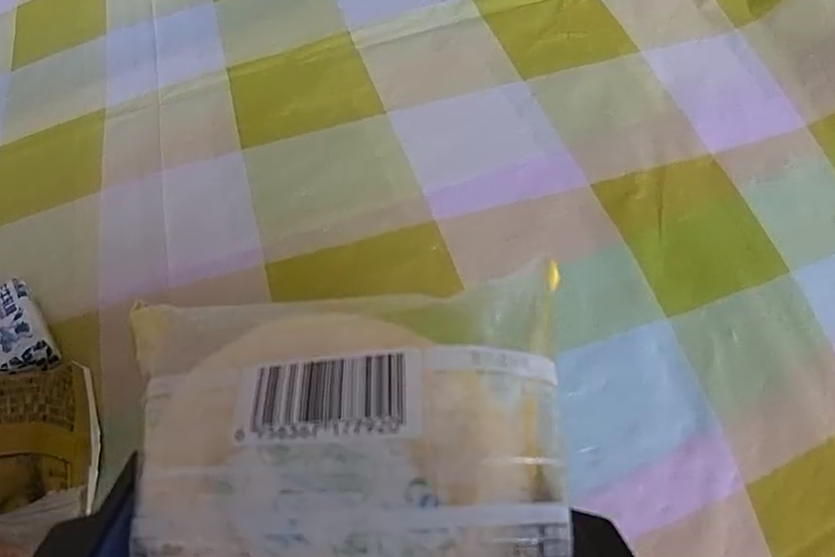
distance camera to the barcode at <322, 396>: 9.4 cm
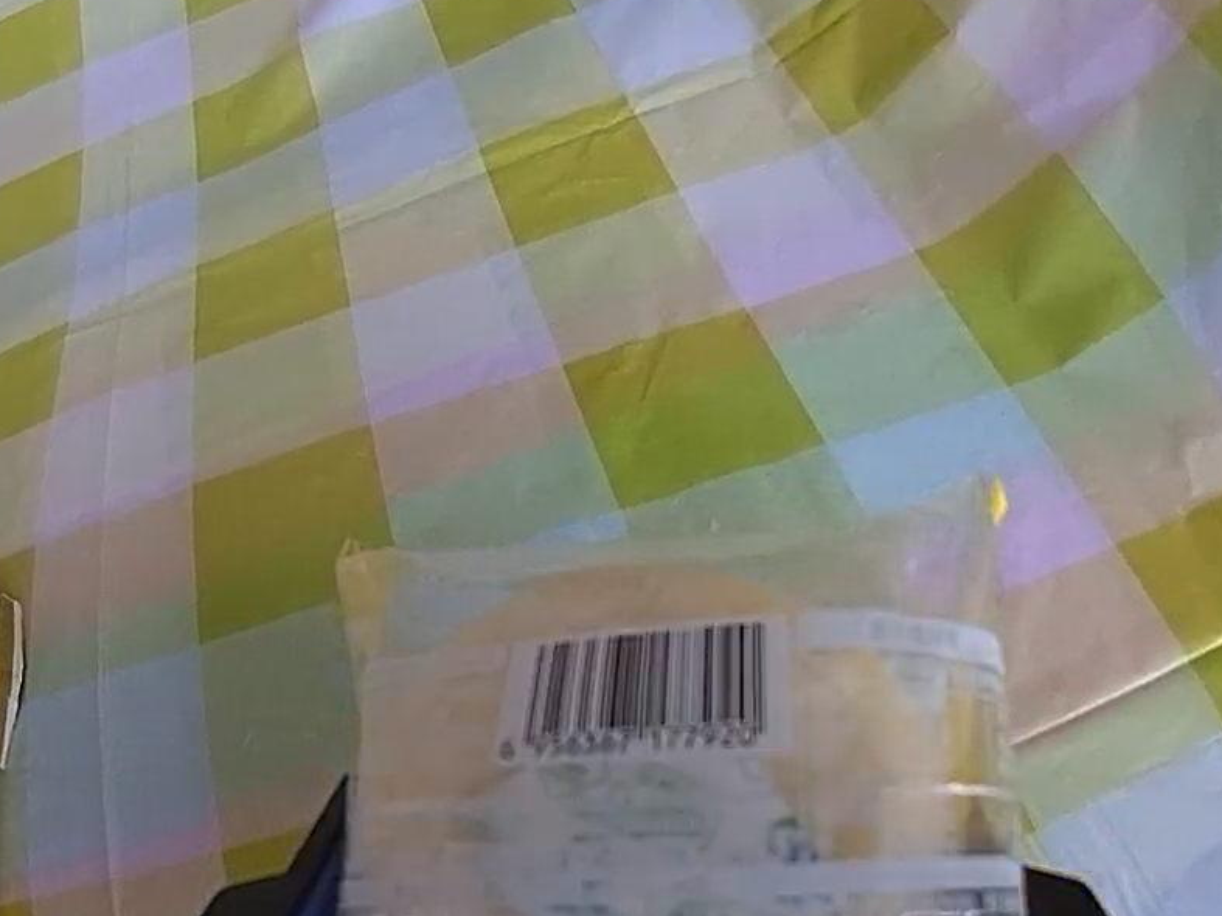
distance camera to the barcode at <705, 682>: 9.3 cm
